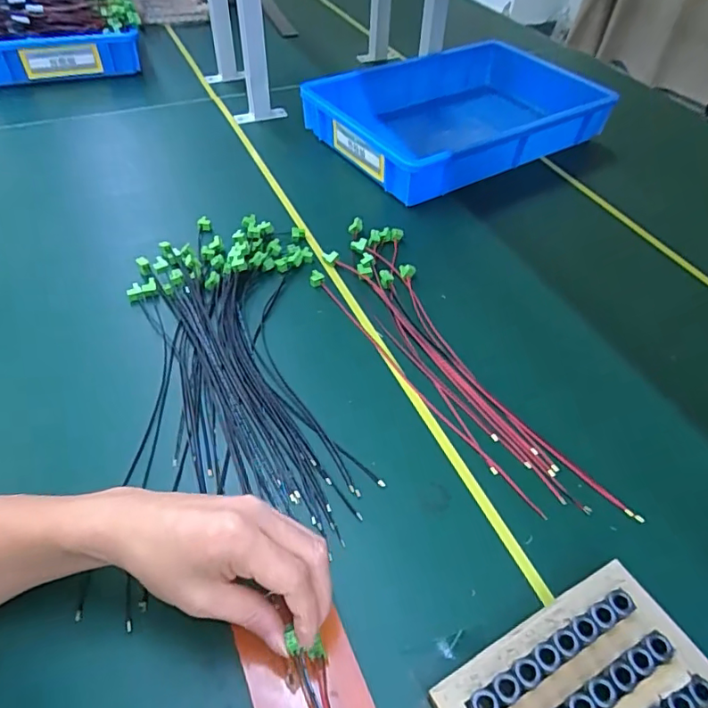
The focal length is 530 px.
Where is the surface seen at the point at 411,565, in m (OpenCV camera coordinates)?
(0.045, 0.167, 0.419)

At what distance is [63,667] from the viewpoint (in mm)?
360

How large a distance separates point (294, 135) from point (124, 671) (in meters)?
0.784

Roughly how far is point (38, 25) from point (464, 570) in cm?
103.4

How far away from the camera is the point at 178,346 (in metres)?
0.555

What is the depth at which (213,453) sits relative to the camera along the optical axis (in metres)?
0.470

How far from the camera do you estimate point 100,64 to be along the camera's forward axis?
0.930 meters

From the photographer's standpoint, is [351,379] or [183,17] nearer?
[351,379]

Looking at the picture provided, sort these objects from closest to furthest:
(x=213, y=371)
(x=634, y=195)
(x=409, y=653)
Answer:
(x=409, y=653) < (x=213, y=371) < (x=634, y=195)

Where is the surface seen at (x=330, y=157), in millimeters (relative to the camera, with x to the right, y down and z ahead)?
(-38, -312, 844)

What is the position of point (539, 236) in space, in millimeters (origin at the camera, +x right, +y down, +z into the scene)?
(251, -158, 718)

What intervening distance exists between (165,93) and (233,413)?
0.698 meters

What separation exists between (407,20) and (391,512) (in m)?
1.053

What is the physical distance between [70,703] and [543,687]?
12.13 inches

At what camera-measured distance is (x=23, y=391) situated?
1.843ft

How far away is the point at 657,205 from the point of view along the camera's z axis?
0.961 metres

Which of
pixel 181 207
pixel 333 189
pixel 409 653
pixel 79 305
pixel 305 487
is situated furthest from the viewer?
pixel 333 189

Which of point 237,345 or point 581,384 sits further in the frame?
point 581,384

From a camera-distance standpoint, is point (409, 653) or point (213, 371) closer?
point (409, 653)

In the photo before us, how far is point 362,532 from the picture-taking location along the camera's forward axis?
43.1cm

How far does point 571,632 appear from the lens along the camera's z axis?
359mm

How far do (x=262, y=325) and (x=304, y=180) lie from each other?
0.405 metres

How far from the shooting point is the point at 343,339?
568 mm
